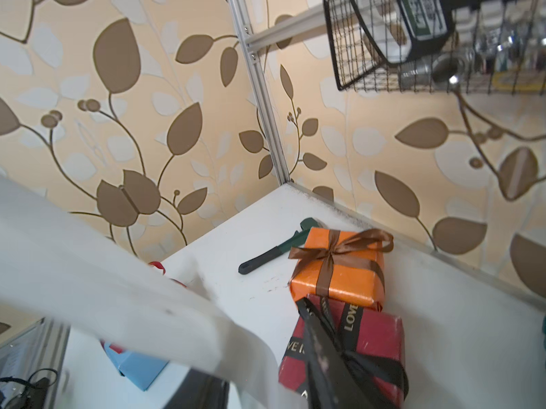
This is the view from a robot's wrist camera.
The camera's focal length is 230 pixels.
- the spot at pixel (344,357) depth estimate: 0.282 m.
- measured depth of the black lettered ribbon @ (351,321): 0.319 m.
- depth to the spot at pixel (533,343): 0.317 m.
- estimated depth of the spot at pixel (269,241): 0.620 m.
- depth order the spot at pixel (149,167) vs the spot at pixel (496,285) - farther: The spot at pixel (149,167).
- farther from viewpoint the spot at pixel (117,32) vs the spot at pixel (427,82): The spot at pixel (117,32).
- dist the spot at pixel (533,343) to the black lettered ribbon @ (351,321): 0.234 m.
